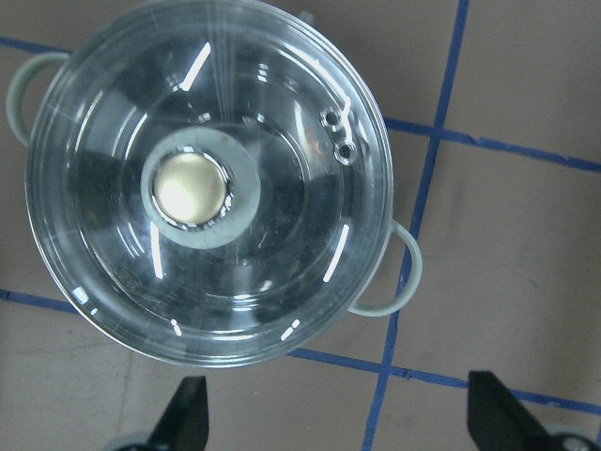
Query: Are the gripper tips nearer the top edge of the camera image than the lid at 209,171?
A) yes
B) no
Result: B)
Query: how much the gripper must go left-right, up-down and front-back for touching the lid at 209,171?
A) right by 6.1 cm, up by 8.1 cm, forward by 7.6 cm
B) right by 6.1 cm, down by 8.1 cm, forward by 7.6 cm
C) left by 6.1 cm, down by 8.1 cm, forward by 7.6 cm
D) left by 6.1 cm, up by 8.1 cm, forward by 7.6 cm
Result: D)
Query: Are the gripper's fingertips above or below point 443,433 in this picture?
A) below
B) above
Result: B)
